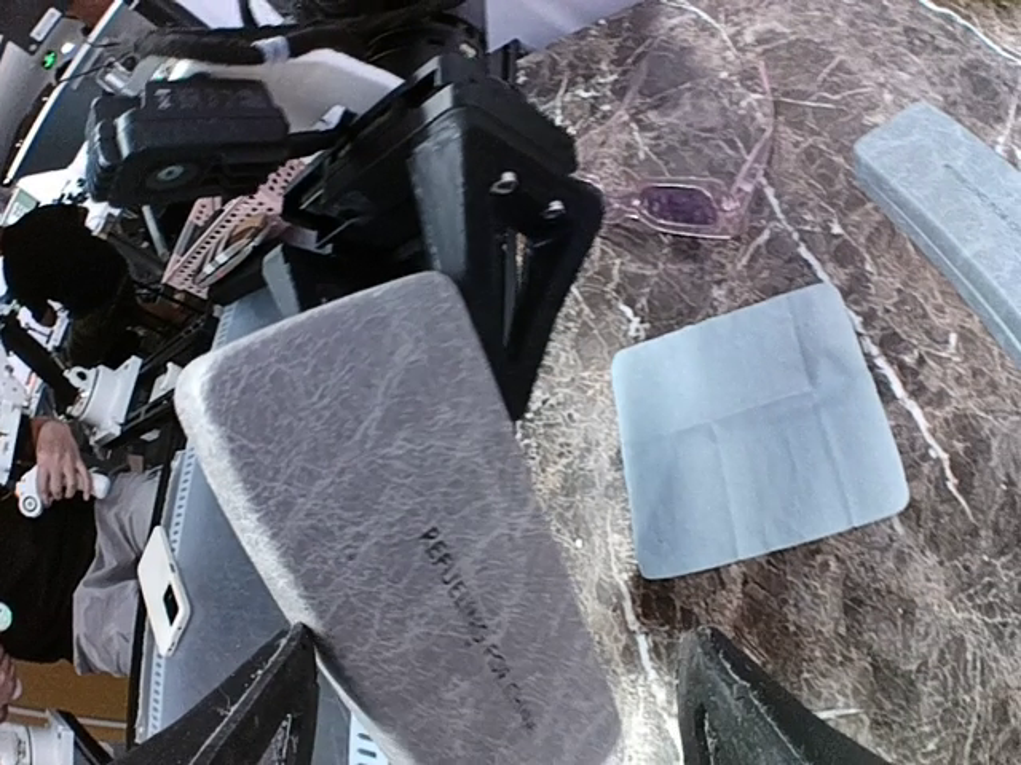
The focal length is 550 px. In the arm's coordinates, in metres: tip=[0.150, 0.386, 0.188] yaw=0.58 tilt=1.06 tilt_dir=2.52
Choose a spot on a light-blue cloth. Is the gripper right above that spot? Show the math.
Light-blue cloth: at (760, 450)
Going straight down, the gripper lands at: (706, 647)
Gap right in the picture ≈ 0.039 m
Gap up in the picture ≈ 0.090 m
Picture right, in the arm's axes = (cos(yaw), sin(yaw)) = (cos(0.58), sin(0.58)) = (0.836, 0.548)
Picture up, in the arm's axes = (-sin(yaw), cos(yaw)) = (-0.548, 0.836)
Move = gap right × picture right + gap up × picture up = 0.039 × (0.836, 0.548) + 0.090 × (-0.548, 0.836) = (-0.017, 0.097) m
Goal = tip + move = (0.150, 0.386) + (-0.017, 0.097) = (0.133, 0.483) m
Distance to move = √((-0.017)² + 0.097²) = 0.098 m
Lined up (within 0.02 m)? 0.098 ≥ 0.02, so no
